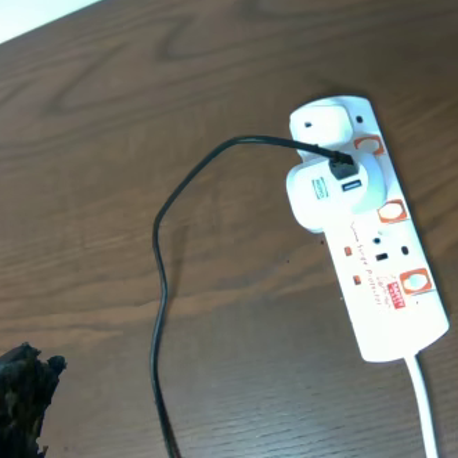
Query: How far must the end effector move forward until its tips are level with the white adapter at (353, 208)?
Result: I'd say 21.6cm.
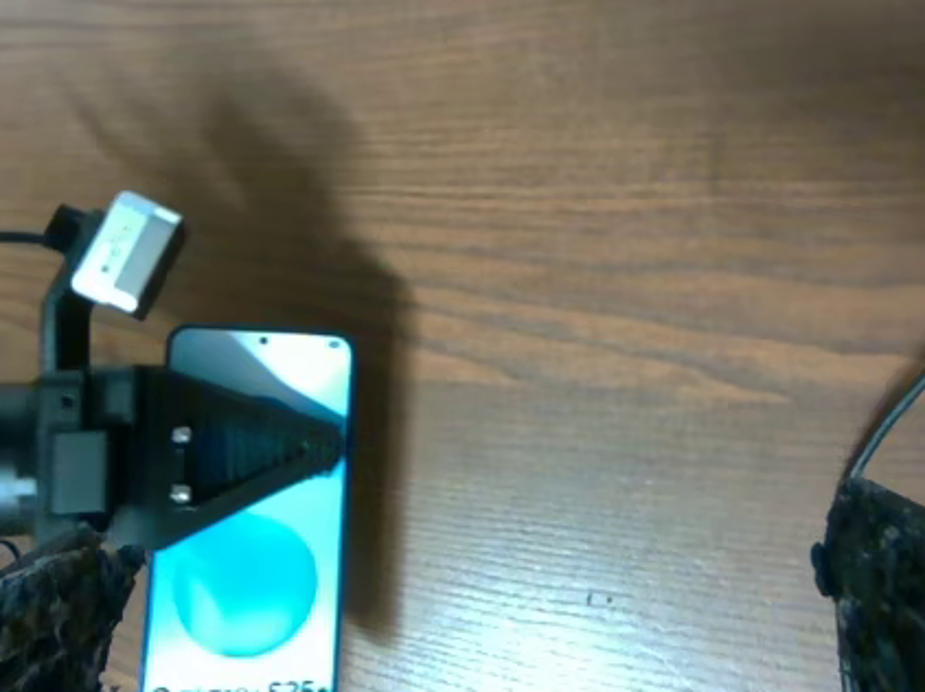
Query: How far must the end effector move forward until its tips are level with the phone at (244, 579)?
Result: I'd say 14.1cm.
